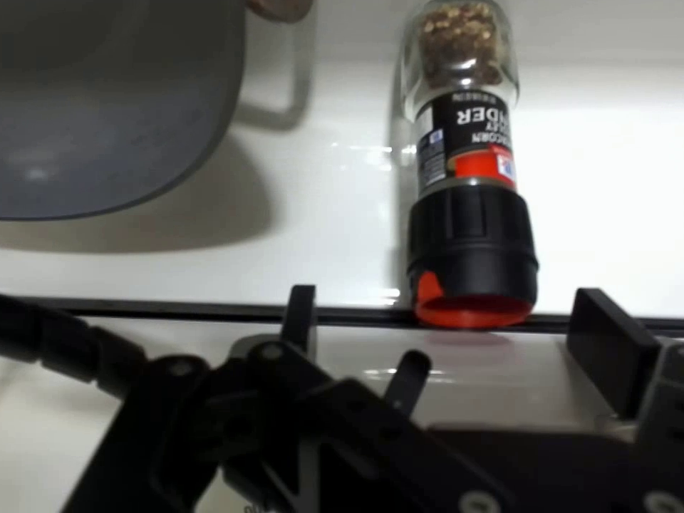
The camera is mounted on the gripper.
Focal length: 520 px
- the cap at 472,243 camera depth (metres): 0.15
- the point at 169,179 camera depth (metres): 0.15
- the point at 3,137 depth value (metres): 0.17
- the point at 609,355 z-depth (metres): 0.14
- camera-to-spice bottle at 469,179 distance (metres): 0.16
